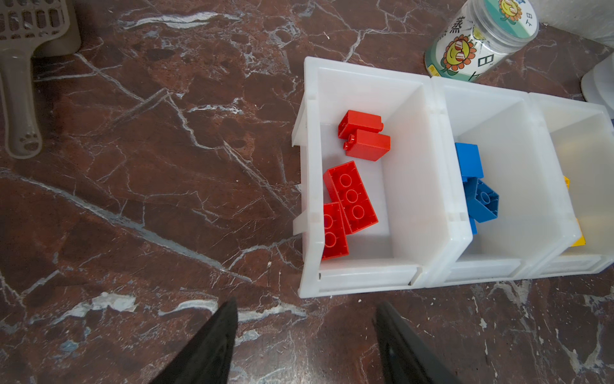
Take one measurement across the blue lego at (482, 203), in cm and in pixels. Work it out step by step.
Physical span: about 4.3 cm
Edge pixels: (479, 180), (485, 221)
Apparent span = sqrt((485 - 479)^2 + (221 - 180)^2) = 41 px
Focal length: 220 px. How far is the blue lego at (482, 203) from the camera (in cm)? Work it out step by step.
Depth = focal length * physical span / apparent span = 220 * 4.3 / 41 = 23.1 cm
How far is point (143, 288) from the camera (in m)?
0.183
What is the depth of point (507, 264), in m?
0.215
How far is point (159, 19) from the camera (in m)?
0.243
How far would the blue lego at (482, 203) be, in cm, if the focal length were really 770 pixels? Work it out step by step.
Depth = focal length * physical span / apparent span = 770 * 4.3 / 41 = 80.8 cm
